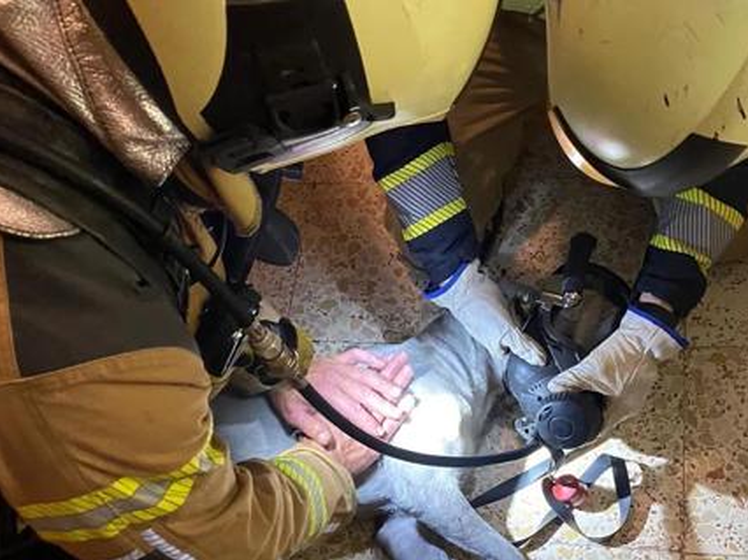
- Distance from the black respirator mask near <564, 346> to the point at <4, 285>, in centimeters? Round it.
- 77cm
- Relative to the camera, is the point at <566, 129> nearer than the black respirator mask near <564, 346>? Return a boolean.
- True
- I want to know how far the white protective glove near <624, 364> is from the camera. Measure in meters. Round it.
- 2.06m
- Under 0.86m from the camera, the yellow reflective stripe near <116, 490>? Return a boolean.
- False
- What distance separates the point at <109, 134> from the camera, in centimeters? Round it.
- 158cm
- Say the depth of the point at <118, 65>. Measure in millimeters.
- 1548mm
